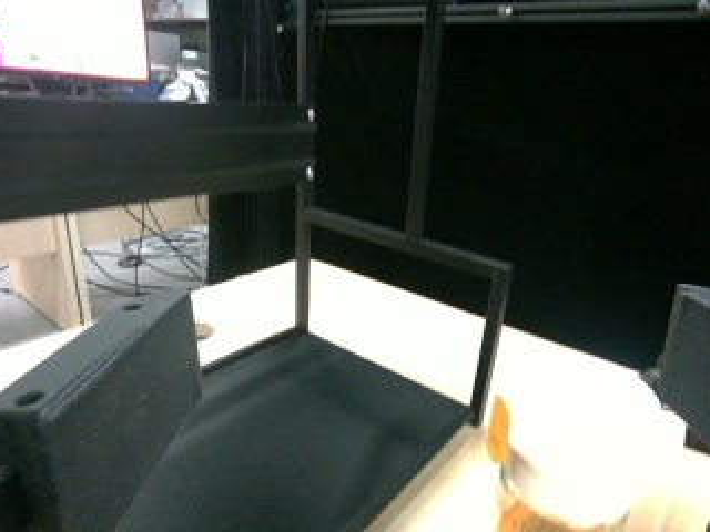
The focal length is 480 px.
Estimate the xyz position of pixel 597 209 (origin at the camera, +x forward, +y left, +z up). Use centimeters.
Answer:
(101.7, -53.3, 12.4)

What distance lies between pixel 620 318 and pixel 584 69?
1.789 feet

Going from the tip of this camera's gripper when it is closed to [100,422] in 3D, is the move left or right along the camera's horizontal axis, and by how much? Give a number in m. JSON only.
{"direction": "left", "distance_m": 0.051}

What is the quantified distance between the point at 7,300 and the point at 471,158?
69.41 inches

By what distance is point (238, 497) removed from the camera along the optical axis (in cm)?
28.5

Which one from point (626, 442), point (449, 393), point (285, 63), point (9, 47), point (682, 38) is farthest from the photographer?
point (9, 47)

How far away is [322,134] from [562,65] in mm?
700

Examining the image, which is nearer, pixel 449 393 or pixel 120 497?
pixel 120 497

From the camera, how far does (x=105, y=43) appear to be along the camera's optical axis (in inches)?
67.73

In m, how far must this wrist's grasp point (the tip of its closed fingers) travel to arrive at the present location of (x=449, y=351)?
0.38

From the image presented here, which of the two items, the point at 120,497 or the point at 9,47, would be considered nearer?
the point at 120,497

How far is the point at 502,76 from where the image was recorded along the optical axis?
108.9cm

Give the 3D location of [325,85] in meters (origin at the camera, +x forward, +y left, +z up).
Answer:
(1.401, 0.084, 0.522)

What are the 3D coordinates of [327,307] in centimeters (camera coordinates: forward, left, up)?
(55.7, 3.1, -4.7)

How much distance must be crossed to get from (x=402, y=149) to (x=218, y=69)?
0.55 metres

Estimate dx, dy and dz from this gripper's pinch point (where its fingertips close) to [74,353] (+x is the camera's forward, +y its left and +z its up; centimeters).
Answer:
(-4.4, 5.6, -0.4)

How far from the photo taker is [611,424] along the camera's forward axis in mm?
175

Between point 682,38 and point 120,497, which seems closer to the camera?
point 120,497

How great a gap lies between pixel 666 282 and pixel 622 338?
0.519 ft

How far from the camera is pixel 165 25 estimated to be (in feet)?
18.89

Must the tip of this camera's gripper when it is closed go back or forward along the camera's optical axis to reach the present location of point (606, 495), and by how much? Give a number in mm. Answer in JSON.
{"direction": "forward", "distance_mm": 68}

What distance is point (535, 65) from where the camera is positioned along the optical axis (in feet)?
3.41

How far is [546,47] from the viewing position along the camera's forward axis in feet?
3.34

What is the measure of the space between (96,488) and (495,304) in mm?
292

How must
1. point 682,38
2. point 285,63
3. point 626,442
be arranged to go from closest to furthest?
point 626,442, point 682,38, point 285,63

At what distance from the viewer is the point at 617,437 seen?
0.555 feet

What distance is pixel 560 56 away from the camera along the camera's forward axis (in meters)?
1.00
